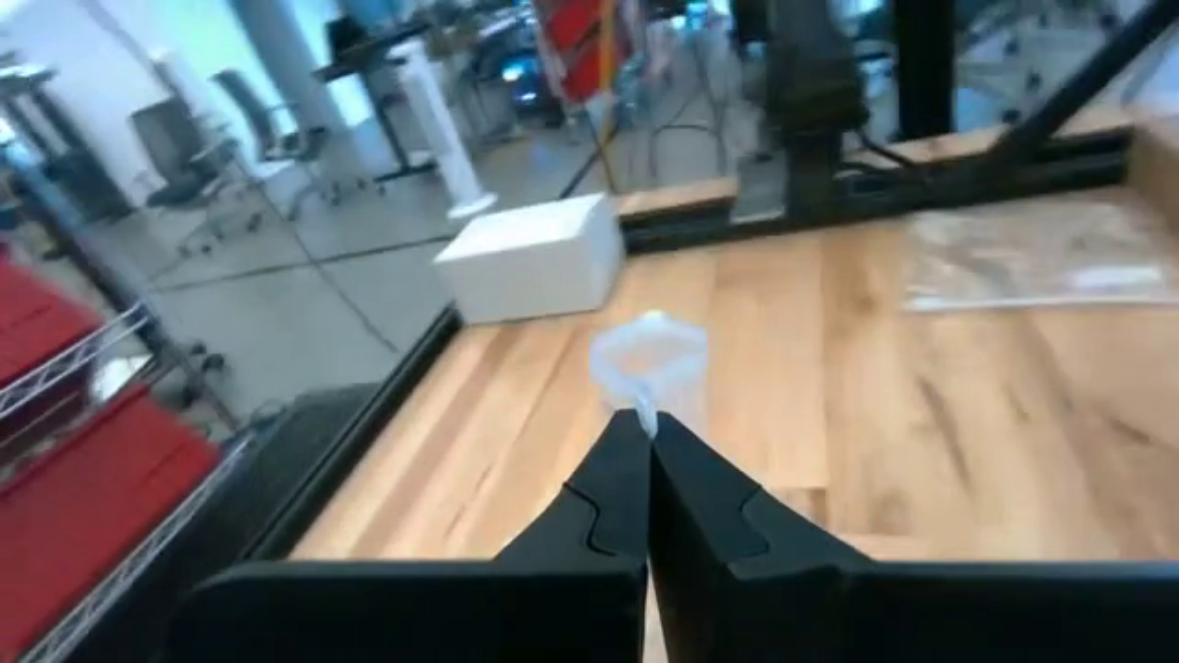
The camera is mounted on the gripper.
Query: how long the white box in real life
Report lengths in metres.
Result: 0.189
Query: Camera distance of the white box in metres?
Result: 0.559
